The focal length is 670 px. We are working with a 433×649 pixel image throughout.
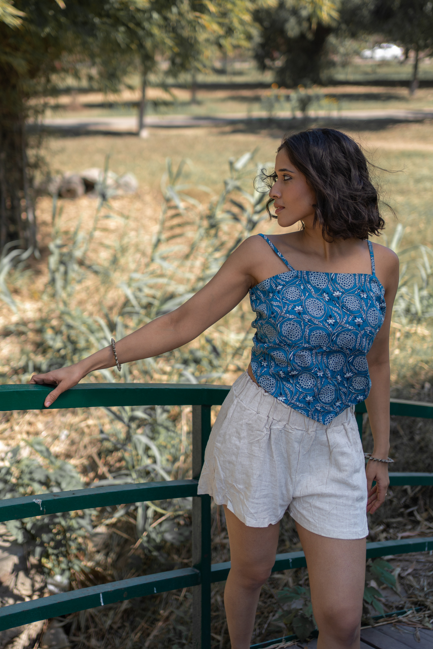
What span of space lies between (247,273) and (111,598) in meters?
0.94

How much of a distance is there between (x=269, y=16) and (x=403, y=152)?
818 cm

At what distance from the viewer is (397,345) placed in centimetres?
503

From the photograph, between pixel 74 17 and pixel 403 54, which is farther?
pixel 403 54

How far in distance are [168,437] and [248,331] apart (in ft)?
4.79

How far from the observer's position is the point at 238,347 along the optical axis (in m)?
4.85

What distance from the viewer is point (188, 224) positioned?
15.3ft

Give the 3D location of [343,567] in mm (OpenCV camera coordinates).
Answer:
(288, 550, 1511)

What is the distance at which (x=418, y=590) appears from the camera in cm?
267

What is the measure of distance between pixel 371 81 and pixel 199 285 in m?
31.5

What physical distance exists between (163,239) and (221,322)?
806 millimetres

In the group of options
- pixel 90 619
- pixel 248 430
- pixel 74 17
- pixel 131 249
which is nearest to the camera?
pixel 248 430

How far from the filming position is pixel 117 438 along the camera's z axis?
3.69 metres

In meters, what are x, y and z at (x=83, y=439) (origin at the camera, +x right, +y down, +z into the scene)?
(-0.80, 0.70, 4.04)

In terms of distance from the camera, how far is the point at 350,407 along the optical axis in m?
1.64

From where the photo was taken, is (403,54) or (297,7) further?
(403,54)

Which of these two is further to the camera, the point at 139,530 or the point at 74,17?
the point at 74,17

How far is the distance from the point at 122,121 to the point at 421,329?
61.7 feet

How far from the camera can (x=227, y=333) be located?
199 inches

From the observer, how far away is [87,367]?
1.62m

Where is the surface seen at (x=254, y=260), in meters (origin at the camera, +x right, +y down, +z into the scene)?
(0.09, -0.15, 1.59)

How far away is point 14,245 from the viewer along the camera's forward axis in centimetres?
685

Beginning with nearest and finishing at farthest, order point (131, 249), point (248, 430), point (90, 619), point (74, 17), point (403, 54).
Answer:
point (248, 430) → point (90, 619) → point (74, 17) → point (131, 249) → point (403, 54)
